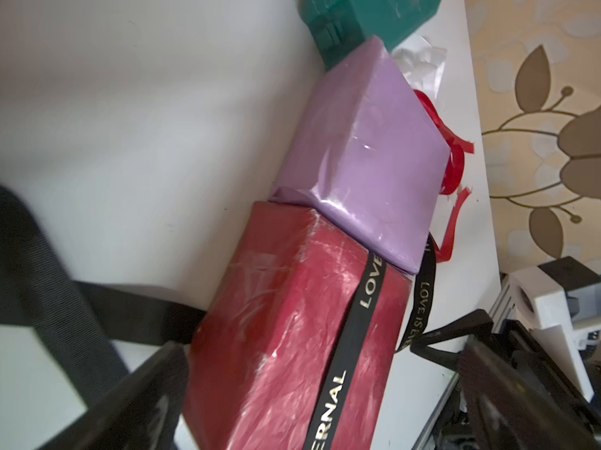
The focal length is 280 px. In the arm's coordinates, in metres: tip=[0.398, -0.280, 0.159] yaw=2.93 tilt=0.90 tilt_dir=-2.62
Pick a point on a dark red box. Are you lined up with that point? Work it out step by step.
Dark red box: pixel (264, 339)
Spot straight below the gripper: (189, 288)
Gap right in the picture ≈ 0.016 m
Gap up in the picture ≈ -0.016 m
Picture right, in the arm's axes = (cos(yaw), sin(yaw)) = (cos(2.93), sin(2.93)) = (-0.978, 0.210)
Picture up, in the arm's axes = (-sin(yaw), cos(yaw)) = (-0.210, -0.978)
Move = gap right × picture right + gap up × picture up = 0.016 × (-0.978, 0.210) + (-0.016) × (-0.210, -0.978) = (-0.012, 0.019) m
Goal = tip + move = (0.398, -0.280) + (-0.012, 0.019) = (0.386, -0.261) m
Length of the move = √((-0.012)² + 0.019²) = 0.022 m
Lined up (within 0.02 m)? 0.022 ≥ 0.02, so no
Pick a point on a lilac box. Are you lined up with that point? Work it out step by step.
Lilac box: pixel (365, 162)
Spot straight below the gripper: (189, 288)
Gap right in the picture ≈ 0.091 m
Gap up in the picture ≈ 0.082 m
Picture right, in the arm's axes = (cos(yaw), sin(yaw)) = (cos(2.93), sin(2.93)) = (-0.978, 0.210)
Picture up, in the arm's axes = (-sin(yaw), cos(yaw)) = (-0.210, -0.978)
Move = gap right × picture right + gap up × picture up = 0.091 × (-0.978, 0.210) + 0.082 × (-0.210, -0.978) = (-0.106, -0.061) m
Goal = tip + move = (0.398, -0.280) + (-0.106, -0.061) = (0.292, -0.341) m
Length of the move = √((-0.106)² + (-0.061)²) = 0.122 m
Lined up (within 0.02 m)? 0.122 ≥ 0.02, so no
